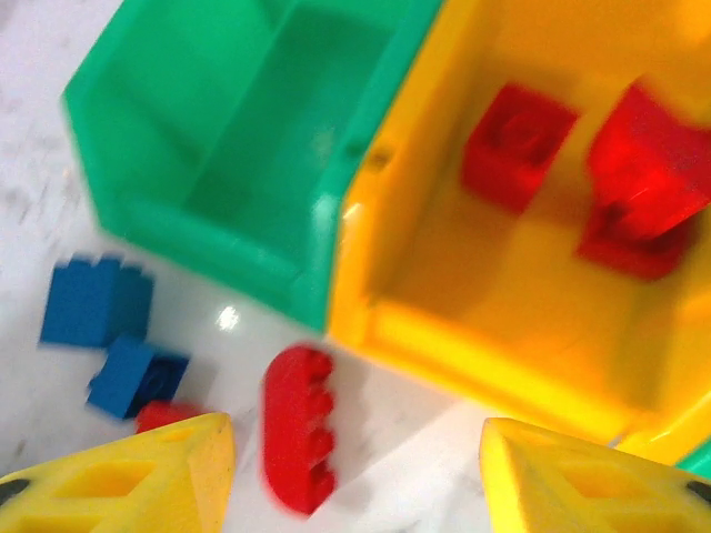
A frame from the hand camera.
[request] For this image, determine the depth of the long red brick at (298, 428).
A: 2.3 inches
B: 6.5 inches
C: 3.9 inches
[reply] B
[request] how far is it the surface at (503, 279) to the orange-yellow bin at (444, 300)
A: 1.1 inches
B: 0.6 inches
C: 0.3 inches
[reply] A
[request] How far is it from the long red brick at (298, 428) over to the surface at (559, 235)?
A: 10.8 inches
B: 5.5 inches
[reply] B
[request] What's the distance between the surface at (462, 372) and the surface at (517, 38)?
A: 1.4 inches
B: 13.7 inches
C: 6.4 inches
D: 3.0 inches
[reply] C
[request] Tell which is farther away: the surface at (87, 469) or the surface at (559, 235).
A: the surface at (559, 235)
B: the surface at (87, 469)
[reply] A
[request] Compute the depth of the surface at (462, 372) in camera coordinates.
A: 6.1 inches
B: 9.5 inches
C: 14.8 inches
D: 23.1 inches
[reply] A
[request] What is the distance between the camera and the surface at (68, 415)?
A: 4.9 inches
B: 8.5 inches
[reply] B
